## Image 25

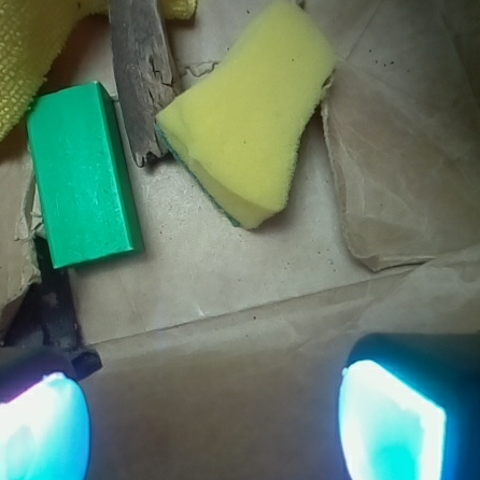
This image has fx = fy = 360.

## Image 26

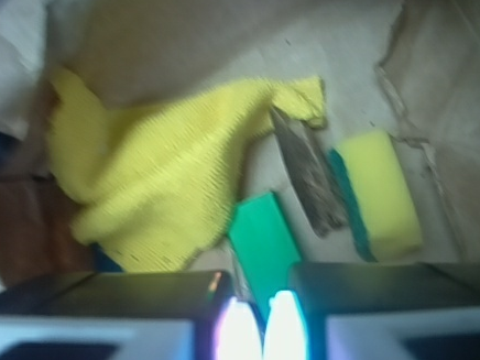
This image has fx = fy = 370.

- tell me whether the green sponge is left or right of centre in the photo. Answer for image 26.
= right
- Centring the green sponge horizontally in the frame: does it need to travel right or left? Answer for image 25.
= right
